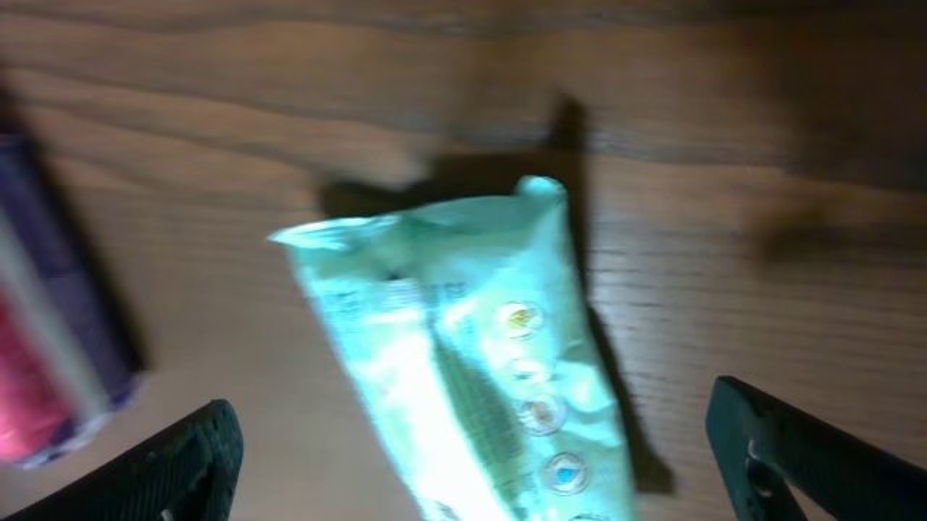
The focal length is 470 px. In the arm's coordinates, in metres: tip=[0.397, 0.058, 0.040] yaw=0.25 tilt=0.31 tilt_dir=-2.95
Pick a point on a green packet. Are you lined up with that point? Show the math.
Green packet: pixel (439, 282)
Spot straight below the gripper: (490, 359)
Error right in the picture: about -0.013 m
Error up in the picture: about 0.020 m
Picture right, in the arm's axes = (cos(yaw), sin(yaw)) = (cos(0.25), sin(0.25)) = (0.969, 0.247)
Picture up, in the arm's axes = (-sin(yaw), cos(yaw)) = (-0.247, 0.969)
Move = error right * picture right + error up * picture up = -0.013 * (0.969, 0.247) + 0.020 * (-0.247, 0.969) = (-0.018, 0.016) m
Target = tip + move = (0.397, 0.058) + (-0.018, 0.016) = (0.379, 0.074) m
Length of the move = sqrt((-0.018)^2 + 0.016^2) = 0.024 m
Lined up (within 0.02 m)? 0.024 >= 0.02, so no
